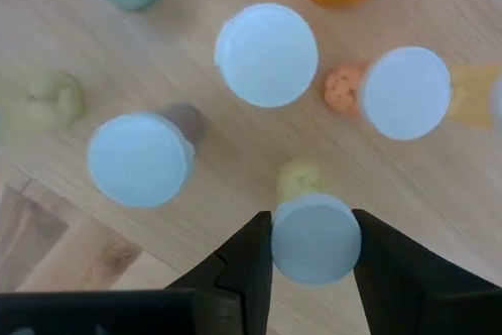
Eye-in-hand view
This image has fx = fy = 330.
Query: Tell me the horizontal and vertical moves to align the end effector with the white cap at <266, 43>.
Result: 0.5 inches left; 2.3 inches up.
Query: Side of the pale yellow bottle at <10, 107> with respect to the end effector: left or right?
Result: Left.
Query: How far ahead of the fingertips is the pale yellow bottle at <10, 107>, measured along the gripper's pointing direction?
Result: 1.6 inches.
